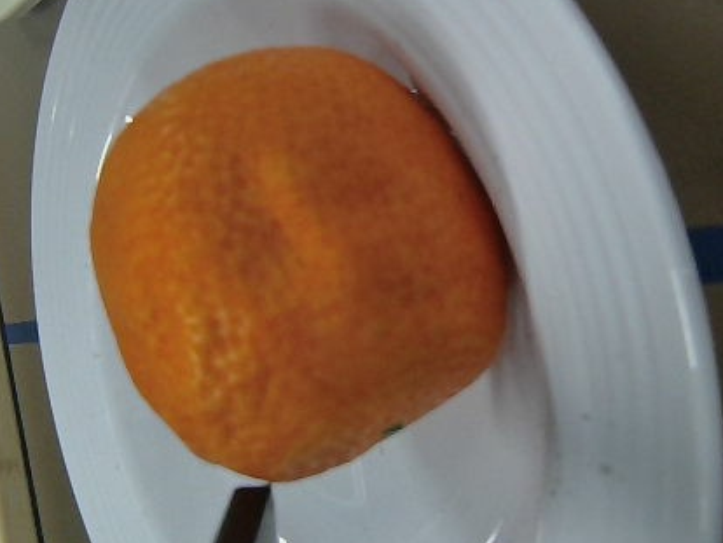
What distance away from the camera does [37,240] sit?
25.5 centimetres

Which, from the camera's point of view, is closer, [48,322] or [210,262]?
[210,262]

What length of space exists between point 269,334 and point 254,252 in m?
0.012

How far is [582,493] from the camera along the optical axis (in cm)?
12.4

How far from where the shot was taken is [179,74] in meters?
0.202

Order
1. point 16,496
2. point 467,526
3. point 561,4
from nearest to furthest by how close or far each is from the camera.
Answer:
point 561,4, point 467,526, point 16,496

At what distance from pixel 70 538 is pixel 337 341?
0.282 meters

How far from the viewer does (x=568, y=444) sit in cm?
12.4

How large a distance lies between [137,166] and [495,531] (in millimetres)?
96

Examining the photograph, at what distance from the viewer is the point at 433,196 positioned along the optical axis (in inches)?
5.00

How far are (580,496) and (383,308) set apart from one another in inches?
1.63

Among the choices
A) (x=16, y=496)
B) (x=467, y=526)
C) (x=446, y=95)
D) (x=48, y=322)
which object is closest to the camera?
(x=446, y=95)

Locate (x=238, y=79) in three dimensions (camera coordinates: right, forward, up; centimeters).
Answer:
(-2.0, 13.1, 3.1)

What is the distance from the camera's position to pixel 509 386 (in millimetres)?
159

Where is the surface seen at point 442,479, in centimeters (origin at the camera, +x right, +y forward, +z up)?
(1.7, 17.7, -4.5)

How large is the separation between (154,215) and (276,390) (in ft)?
0.106

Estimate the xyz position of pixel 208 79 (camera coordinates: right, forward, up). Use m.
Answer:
(-0.025, 0.133, 0.032)

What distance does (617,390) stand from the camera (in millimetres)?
115

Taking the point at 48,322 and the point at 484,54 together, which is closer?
the point at 484,54

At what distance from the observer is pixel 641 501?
4.51 inches

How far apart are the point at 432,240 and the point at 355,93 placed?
0.028 metres

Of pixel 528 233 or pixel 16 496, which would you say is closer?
pixel 528 233

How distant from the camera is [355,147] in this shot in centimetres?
12.6
